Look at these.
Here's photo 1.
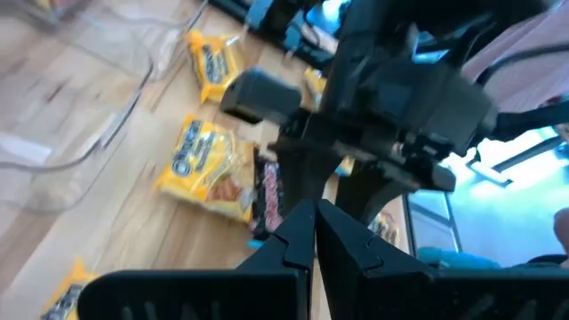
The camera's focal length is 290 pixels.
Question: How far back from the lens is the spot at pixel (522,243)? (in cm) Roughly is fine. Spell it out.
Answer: two hundred fifty-five centimetres

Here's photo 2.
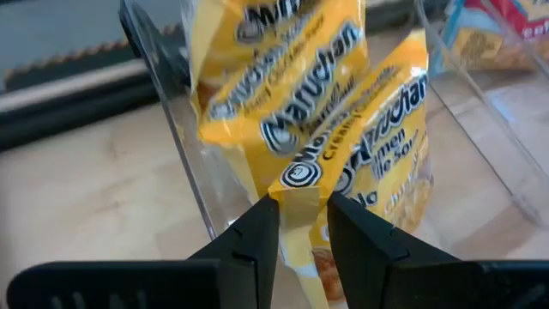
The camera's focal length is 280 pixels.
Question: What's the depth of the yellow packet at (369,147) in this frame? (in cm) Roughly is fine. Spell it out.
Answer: twelve centimetres

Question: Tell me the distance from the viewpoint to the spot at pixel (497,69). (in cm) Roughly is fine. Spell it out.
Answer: thirty centimetres

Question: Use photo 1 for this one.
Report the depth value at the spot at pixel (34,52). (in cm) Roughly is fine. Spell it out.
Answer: thirty-five centimetres

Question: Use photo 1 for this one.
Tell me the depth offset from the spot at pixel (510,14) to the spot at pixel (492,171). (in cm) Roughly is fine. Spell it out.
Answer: two hundred eighty-one centimetres

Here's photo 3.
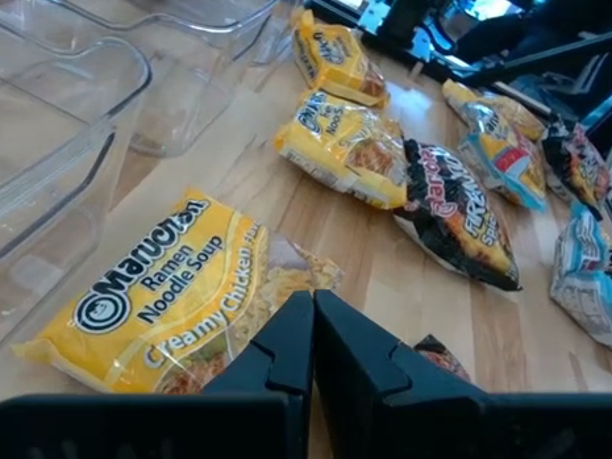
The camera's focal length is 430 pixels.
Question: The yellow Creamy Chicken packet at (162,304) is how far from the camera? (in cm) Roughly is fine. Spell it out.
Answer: nineteen centimetres

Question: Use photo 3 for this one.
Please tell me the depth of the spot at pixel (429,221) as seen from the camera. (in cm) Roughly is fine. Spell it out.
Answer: thirty-four centimetres

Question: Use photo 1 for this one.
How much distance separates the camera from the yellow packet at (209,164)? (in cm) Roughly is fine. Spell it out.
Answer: thirty-four centimetres

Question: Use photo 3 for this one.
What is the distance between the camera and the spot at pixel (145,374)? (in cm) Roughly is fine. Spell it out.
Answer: seventeen centimetres

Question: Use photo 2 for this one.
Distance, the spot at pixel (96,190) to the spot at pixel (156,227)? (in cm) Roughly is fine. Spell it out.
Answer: five centimetres

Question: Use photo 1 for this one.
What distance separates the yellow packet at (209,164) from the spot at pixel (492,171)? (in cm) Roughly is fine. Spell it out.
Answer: three hundred forty-five centimetres

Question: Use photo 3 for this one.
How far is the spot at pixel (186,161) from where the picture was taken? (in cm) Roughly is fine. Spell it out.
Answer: thirty-two centimetres

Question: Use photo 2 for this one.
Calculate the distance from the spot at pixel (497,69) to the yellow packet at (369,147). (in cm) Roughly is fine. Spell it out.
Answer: twenty-eight centimetres

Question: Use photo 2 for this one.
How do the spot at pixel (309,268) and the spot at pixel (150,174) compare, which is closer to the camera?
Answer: the spot at pixel (309,268)

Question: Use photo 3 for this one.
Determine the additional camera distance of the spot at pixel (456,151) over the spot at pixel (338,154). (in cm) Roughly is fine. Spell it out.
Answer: twenty centimetres

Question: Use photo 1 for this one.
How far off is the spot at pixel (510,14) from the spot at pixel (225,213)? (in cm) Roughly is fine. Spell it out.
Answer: thirty centimetres

